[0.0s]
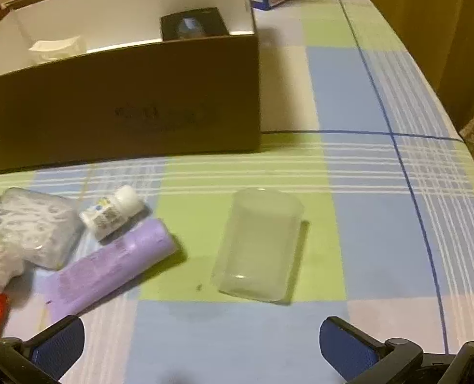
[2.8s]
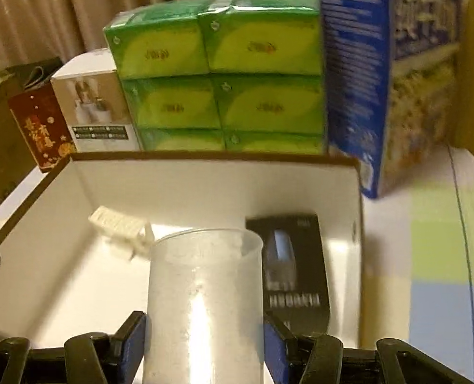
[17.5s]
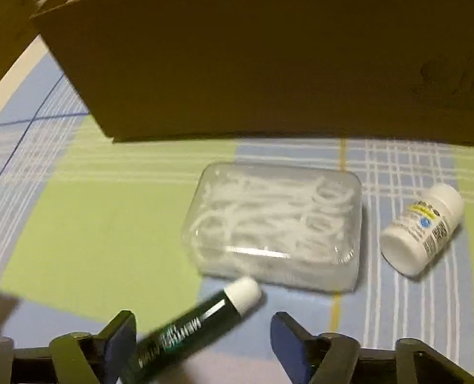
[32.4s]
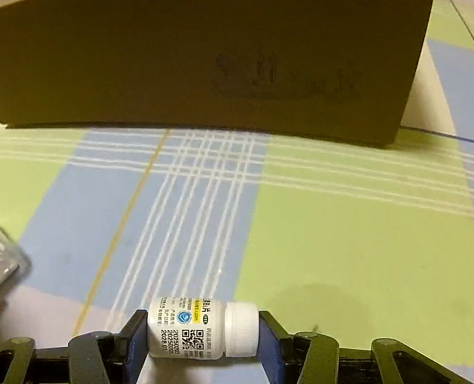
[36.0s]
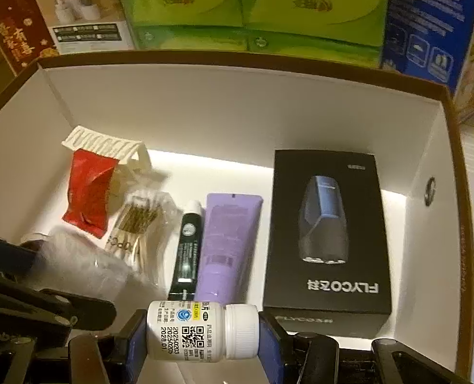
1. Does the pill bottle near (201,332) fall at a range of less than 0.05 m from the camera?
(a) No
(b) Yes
a
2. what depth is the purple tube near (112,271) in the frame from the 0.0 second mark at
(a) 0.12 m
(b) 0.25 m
b
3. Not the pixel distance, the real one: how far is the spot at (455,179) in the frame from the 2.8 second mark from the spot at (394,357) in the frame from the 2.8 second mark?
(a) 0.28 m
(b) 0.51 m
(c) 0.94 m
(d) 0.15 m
b
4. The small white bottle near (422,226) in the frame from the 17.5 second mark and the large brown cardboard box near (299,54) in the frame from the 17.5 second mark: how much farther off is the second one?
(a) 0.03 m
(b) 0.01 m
a
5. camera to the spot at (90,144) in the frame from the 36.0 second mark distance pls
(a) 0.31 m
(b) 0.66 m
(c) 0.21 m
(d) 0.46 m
a
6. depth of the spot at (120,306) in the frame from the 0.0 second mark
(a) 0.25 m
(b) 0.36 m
a
